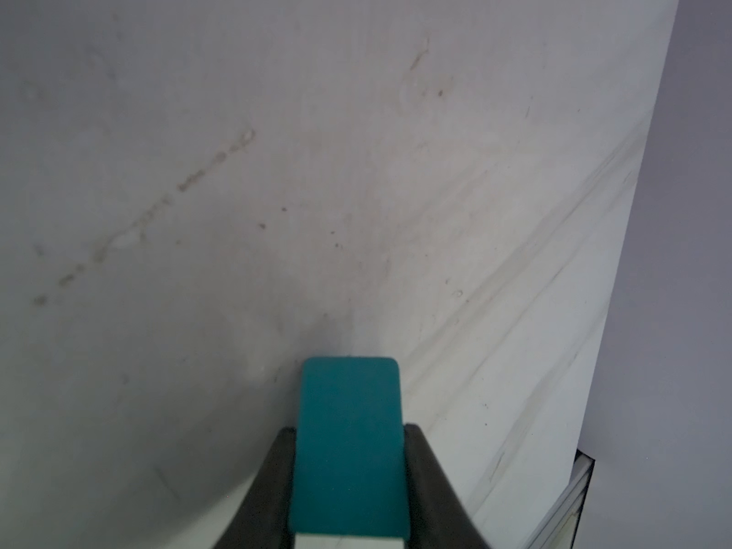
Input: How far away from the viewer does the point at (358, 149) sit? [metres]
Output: Maybe 0.091m.
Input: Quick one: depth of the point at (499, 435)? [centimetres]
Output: Somewhere near 21.1cm.
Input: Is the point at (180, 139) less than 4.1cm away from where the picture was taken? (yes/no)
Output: No.
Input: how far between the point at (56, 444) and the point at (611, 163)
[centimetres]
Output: Just about 31.4cm.
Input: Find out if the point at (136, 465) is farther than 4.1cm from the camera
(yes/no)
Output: Yes.
